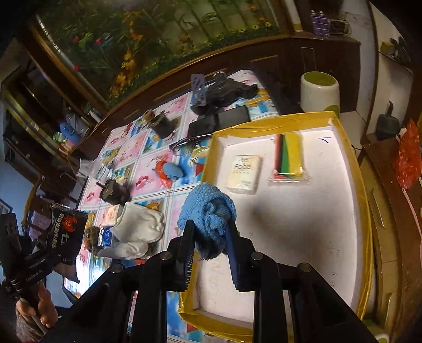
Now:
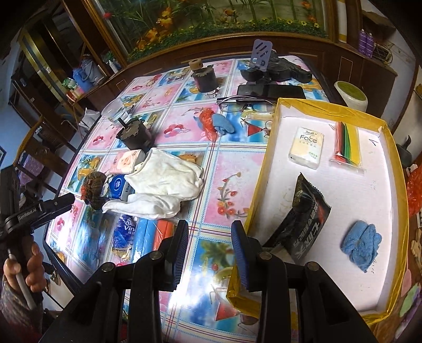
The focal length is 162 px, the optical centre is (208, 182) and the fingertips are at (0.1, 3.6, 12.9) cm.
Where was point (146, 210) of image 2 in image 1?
[122, 254]
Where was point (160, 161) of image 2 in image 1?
[132, 213]
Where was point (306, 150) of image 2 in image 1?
[239, 179]
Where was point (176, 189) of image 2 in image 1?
[143, 235]
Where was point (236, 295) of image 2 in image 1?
[184, 311]
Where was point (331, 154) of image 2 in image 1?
[270, 173]
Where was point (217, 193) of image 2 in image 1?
[174, 233]
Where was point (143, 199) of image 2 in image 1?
[119, 247]
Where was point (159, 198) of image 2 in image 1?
[129, 244]
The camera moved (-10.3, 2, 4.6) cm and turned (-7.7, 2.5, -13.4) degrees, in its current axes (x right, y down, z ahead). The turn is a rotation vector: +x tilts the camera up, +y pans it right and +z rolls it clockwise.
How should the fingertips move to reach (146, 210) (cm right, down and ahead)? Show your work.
Same point in image 1: (122, 254)
Lens distortion: too large to triangulate
Depth ~ 19.0 cm
Right of the camera ~ -7.7 cm
Down from the camera ~ 3.5 cm
Offset = (right, down, depth) - fingertips = (-7.7, 3.5, 19.0) - (0.1, 3.6, 12.9) = (-7.8, -0.1, 6.1) cm
Is that point where the fingertips would close? no
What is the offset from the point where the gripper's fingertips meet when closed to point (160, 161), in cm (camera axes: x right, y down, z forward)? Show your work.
Same point in image 1: (132, 213)
Lens distortion: too large to triangulate
Depth ~ 27.2 cm
Right of the camera ~ -8.4 cm
Down from the camera ~ -3.6 cm
Offset = (right, down, depth) - fingertips = (-8.4, -3.6, 27.2) - (0.1, 3.6, 12.9) = (-8.5, -7.2, 14.3) cm
Is that point where the fingertips would close? no
